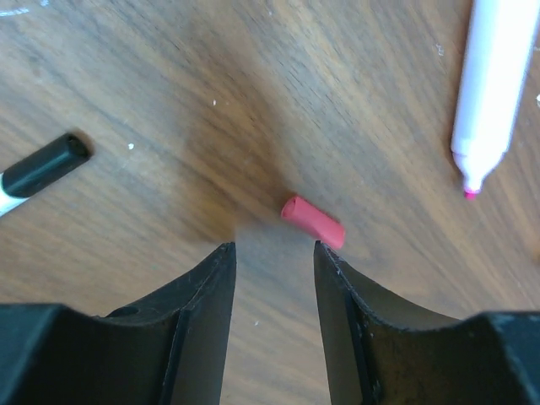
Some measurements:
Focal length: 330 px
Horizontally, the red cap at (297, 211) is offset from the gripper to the right.
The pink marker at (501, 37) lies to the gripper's right.
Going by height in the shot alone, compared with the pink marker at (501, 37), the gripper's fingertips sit lower.
